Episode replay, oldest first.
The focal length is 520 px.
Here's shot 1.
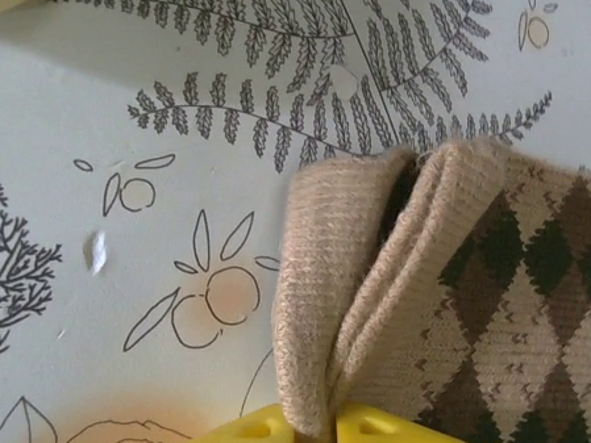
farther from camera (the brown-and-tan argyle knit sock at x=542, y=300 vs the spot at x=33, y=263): the brown-and-tan argyle knit sock at x=542, y=300
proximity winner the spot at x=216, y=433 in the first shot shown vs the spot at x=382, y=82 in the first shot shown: the spot at x=216, y=433 in the first shot shown
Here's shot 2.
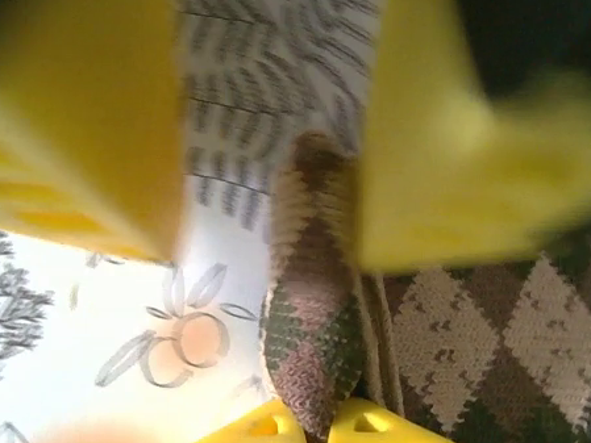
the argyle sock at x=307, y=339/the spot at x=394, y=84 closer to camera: the spot at x=394, y=84
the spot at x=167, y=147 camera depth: 3.3 inches
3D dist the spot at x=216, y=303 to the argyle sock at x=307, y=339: 1.1 inches
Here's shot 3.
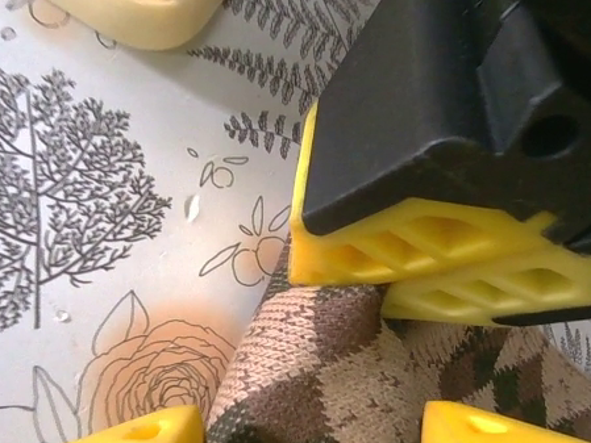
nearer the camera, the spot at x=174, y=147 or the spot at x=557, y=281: the spot at x=557, y=281
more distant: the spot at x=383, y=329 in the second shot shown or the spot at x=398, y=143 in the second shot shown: the spot at x=383, y=329 in the second shot shown
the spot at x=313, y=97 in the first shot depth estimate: 4.1 inches
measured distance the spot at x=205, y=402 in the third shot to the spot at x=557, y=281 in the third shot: 3.2 inches
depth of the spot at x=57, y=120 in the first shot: 3.4 inches
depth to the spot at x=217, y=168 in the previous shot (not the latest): 4.5 inches
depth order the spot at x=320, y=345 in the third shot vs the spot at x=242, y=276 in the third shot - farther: the spot at x=242, y=276 in the third shot
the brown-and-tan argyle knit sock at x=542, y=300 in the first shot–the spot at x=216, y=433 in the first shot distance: 3.0 inches
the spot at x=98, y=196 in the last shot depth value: 4.8 inches
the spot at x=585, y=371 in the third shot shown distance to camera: 7.2 inches
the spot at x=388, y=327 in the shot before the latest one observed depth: 4.1 inches
